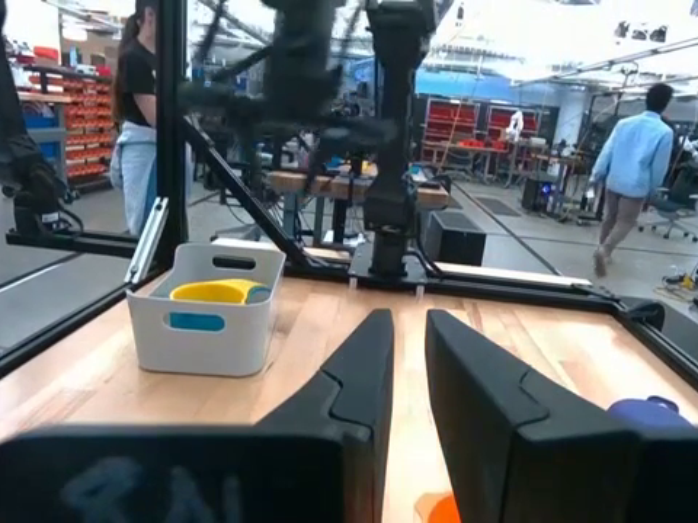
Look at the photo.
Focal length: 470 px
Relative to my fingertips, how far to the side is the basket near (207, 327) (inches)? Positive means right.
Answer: -6.2
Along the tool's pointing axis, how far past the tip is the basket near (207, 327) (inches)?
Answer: 11.3
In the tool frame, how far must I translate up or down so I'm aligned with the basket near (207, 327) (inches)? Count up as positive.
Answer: -6.2
